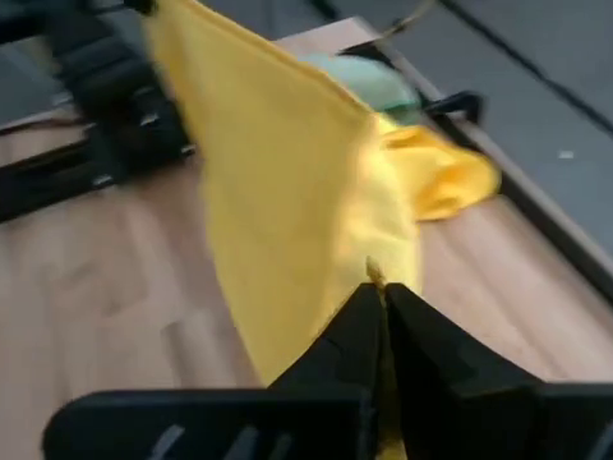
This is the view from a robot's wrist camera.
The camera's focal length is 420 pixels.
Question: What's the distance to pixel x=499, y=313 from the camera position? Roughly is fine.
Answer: Looking through the camera, pixel x=499, y=313 is about 16 in away.

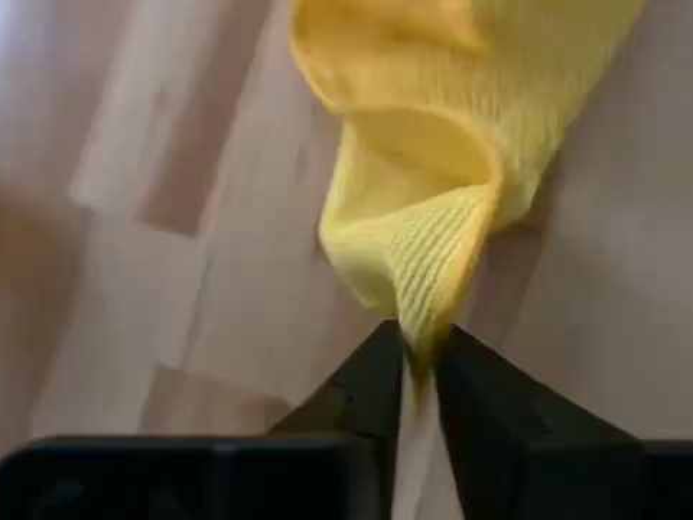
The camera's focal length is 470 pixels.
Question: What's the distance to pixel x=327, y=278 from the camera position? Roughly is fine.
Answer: Looking through the camera, pixel x=327, y=278 is about 6 in away.

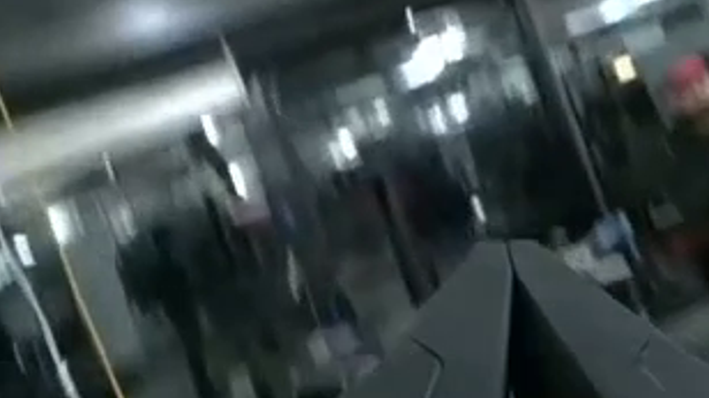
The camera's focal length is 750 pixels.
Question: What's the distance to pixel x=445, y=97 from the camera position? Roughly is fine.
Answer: Looking through the camera, pixel x=445, y=97 is about 153 in away.

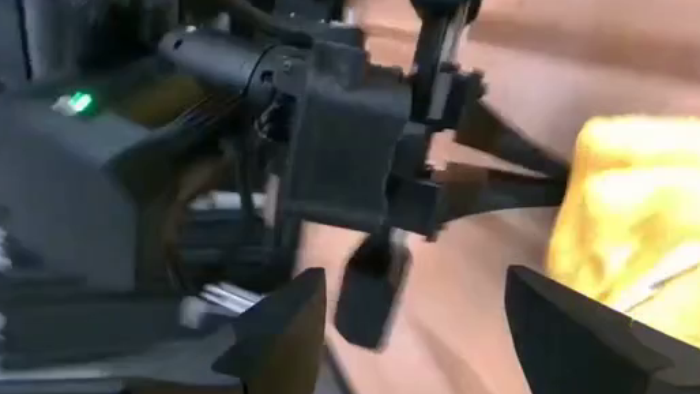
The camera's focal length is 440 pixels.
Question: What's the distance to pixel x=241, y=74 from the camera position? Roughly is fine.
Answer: Looking through the camera, pixel x=241, y=74 is about 6 in away.

